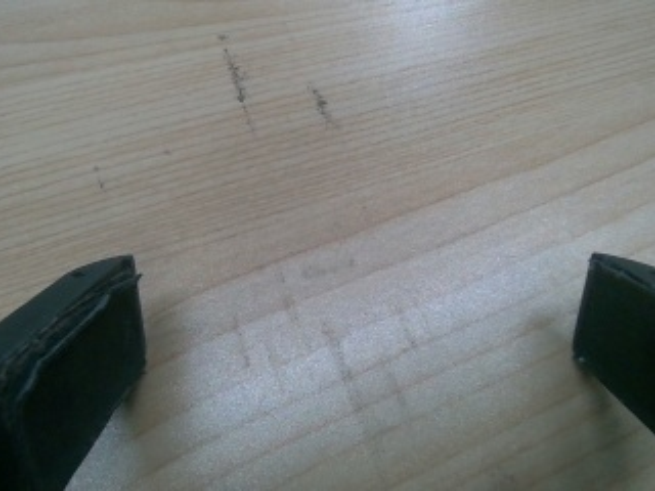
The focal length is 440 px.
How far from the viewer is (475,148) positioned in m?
0.122

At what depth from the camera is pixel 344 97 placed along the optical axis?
129mm

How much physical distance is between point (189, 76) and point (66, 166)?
44 mm

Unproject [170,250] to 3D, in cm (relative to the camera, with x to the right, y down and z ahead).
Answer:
(-3.8, 0.1, 10.7)

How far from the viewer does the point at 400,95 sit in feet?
0.426

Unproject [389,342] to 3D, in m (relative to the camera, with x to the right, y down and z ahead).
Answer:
(0.014, 0.021, 0.099)

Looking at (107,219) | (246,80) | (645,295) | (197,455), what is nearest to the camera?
(645,295)

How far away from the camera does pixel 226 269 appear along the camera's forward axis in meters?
0.105

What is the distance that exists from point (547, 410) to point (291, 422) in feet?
0.174

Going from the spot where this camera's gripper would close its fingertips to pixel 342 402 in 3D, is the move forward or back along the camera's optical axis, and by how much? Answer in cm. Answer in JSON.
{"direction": "back", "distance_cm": 2.0}

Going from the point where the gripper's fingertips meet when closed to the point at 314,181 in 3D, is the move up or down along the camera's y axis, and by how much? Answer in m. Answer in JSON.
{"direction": "up", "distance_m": 0.023}

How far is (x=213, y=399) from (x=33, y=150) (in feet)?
0.283

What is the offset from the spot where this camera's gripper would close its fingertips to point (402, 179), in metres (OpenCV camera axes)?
(0.013, -0.024, 0.004)

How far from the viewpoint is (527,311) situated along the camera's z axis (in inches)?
4.04

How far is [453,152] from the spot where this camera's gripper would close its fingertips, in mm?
43

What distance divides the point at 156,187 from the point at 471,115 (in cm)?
8.9

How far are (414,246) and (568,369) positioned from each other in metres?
0.042

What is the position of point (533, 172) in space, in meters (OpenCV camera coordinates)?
(0.054, -0.019, 0.119)

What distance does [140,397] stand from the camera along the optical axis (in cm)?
9.2

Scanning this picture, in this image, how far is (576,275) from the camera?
0.351 ft

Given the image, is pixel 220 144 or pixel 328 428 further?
pixel 220 144

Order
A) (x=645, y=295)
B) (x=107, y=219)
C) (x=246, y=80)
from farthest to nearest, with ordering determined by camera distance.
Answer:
(x=246, y=80)
(x=107, y=219)
(x=645, y=295)

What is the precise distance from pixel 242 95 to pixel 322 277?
0.201ft

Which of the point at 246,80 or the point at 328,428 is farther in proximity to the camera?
the point at 246,80

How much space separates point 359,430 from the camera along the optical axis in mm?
91

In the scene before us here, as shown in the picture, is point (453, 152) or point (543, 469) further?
point (453, 152)

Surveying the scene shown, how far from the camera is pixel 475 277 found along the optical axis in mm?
106
